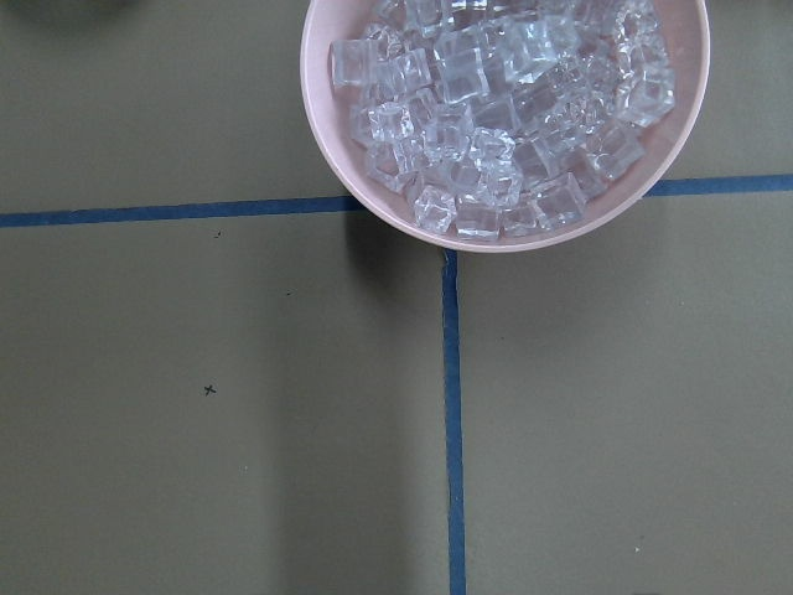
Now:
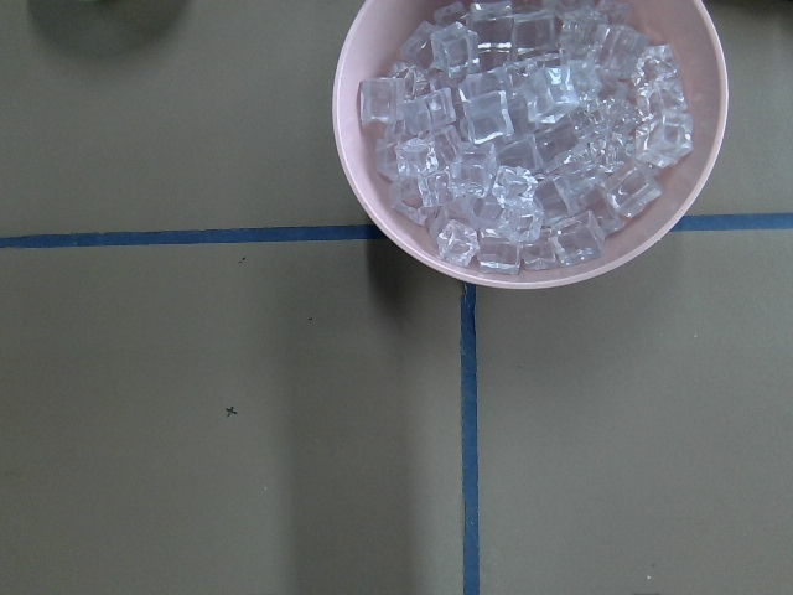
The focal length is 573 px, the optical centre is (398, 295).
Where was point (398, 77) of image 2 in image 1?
[371, 39]
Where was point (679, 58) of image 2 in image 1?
[661, 12]
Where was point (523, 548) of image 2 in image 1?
[509, 522]
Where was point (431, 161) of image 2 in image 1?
[406, 126]
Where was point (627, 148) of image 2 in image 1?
[608, 107]
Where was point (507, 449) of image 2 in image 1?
[491, 422]
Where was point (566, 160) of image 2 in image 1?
[545, 120]
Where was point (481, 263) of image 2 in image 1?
[459, 230]
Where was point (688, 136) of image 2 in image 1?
[670, 93]
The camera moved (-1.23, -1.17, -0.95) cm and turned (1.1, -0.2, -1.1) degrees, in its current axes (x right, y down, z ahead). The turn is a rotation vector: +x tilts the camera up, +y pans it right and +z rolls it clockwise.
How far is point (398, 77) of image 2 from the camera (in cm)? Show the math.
Match in image 1: (371, 39)
Lens distortion: small
With the camera's turn undone = (371, 39) rotated by (-1.1, 0.2, 1.1) degrees = (378, 52)
Shift in y = 52 - 77 = -25 px
Pixels from centre = 52 - 295 = -243 px
Depth = (focal length * move down - pixels from centre * move ahead) / shift = (573 * (-1.17) - (-243) * (-0.95)) / (-25) = (-670.41 - 230.85) / (-25) = -901.26 / (-25) = 36.1 cm
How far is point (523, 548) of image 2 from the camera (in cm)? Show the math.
Match in image 1: (509, 522)
Lens distortion: small
With the camera's turn undone = (509, 522) rotated by (-1.1, 0.2, 1.1) degrees = (507, 537)
Shift in x = 507 - 523 = -16 px
Pixels from centre = 507 - 398 = 109 px
Depth = (focal length * move right - pixels from centre * move ahead) / shift = (573 * (-1.23) - 109 * (-0.95)) / (-16) = (-704.79 - (-103.55)) / (-16) = -601.24 / (-16) = 37.6 cm
